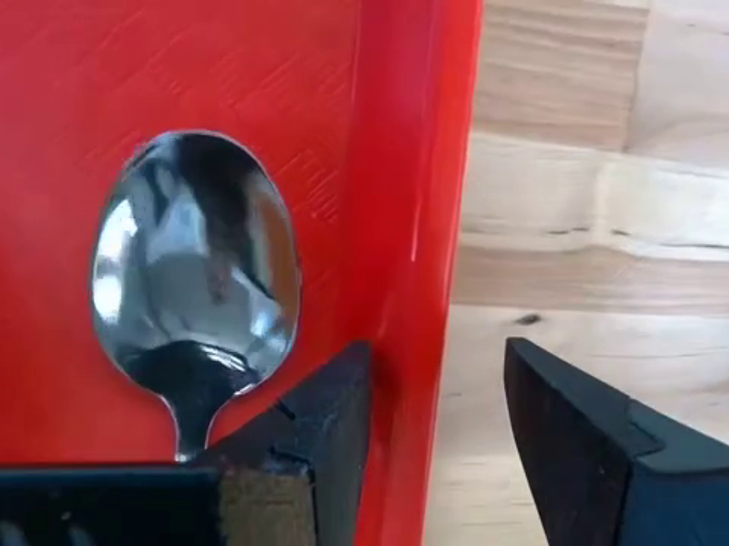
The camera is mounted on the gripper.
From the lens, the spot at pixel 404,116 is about 10.5 cm away.
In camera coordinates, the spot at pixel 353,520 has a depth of 8.2 cm.
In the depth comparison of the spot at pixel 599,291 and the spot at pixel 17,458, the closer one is the spot at pixel 17,458.
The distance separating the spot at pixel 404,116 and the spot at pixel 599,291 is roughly 8.1 cm.
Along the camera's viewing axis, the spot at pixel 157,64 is 10.7 cm out.
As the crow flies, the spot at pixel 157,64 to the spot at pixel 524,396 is 10.2 cm.
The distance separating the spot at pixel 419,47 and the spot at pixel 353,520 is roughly 9.2 cm.
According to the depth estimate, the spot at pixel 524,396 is 9.0 cm from the camera.
